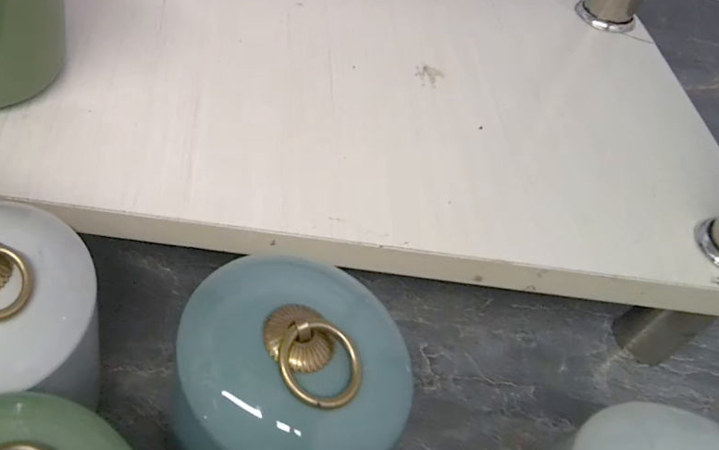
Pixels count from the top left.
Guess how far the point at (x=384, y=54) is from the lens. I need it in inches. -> 13.6 inches, roughly.
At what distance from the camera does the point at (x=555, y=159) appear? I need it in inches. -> Approximately 12.8 inches.
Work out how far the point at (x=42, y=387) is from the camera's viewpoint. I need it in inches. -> Roughly 6.7 inches from the viewpoint.
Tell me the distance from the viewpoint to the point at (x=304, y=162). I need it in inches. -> Close to 11.0 inches.
